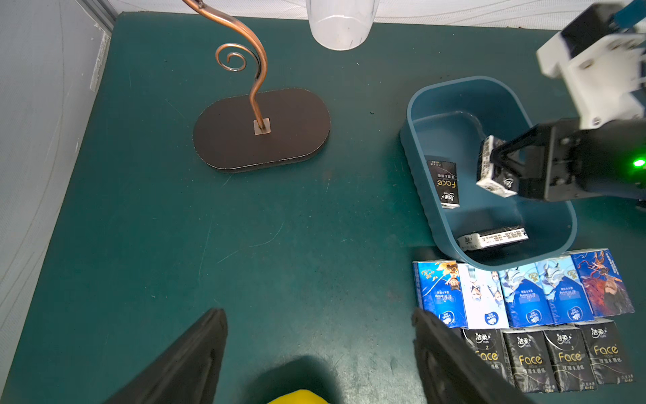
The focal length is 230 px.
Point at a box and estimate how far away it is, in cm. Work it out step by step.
Location: (440, 299)
Edges: (417, 297), (461, 291)
Span in pixels = √((461 - 417)² + (297 - 291)²) = 44 px
Actual span ≈ 5.5 cm
Distance from the camera = focal length · actual span / span in pixels = 230 · 5.5 / 44 = 28.8 cm
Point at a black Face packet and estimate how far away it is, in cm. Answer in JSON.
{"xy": [485, 341], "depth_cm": 27.4}
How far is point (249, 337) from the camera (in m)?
0.30
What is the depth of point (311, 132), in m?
0.35
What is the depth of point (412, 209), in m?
0.34
